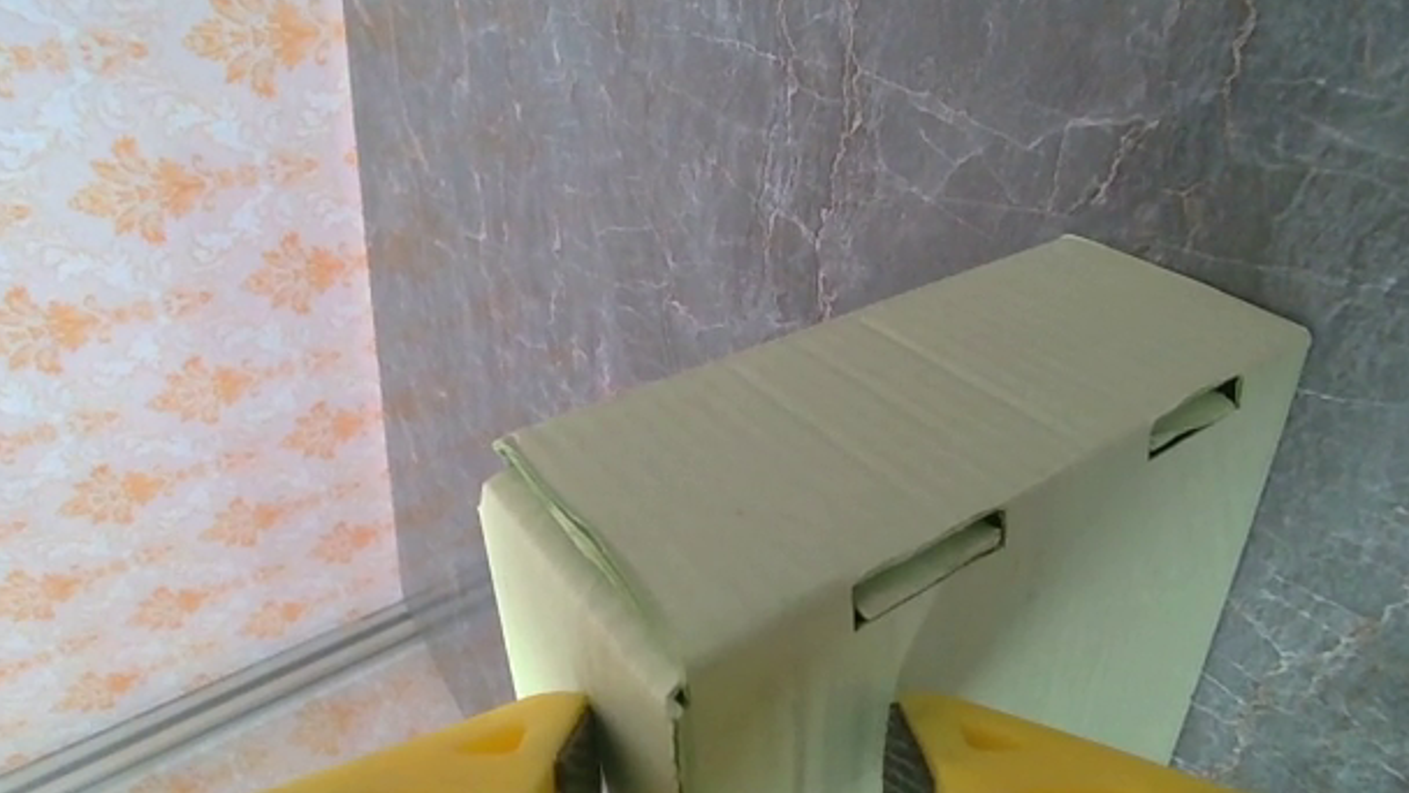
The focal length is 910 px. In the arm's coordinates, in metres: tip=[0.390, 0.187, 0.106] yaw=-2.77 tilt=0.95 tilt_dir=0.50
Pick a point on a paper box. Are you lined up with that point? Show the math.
Paper box: at (921, 469)
Where the gripper would land, going straight down: (745, 732)
Gap right in the image ≈ -0.002 m
Gap up in the image ≈ 0.023 m
Image right, in the arm's axes = (cos(yaw), sin(yaw)) = (cos(-2.77), sin(-2.77)) = (-0.932, -0.363)
Image up, in the arm's axes = (-sin(yaw), cos(yaw)) = (0.363, -0.932)
Move = gap right × image right + gap up × image up = -0.002 × (-0.932, -0.363) + 0.023 × (0.363, -0.932) = (0.010, -0.021) m
New position = tip + move = (0.390, 0.187) + (0.010, -0.021) = (0.400, 0.166) m
Length of the move = √(0.010² + (-0.021)²) = 0.023 m
Lined up (within 0.02 m)? 0.023 ≥ 0.02, so no
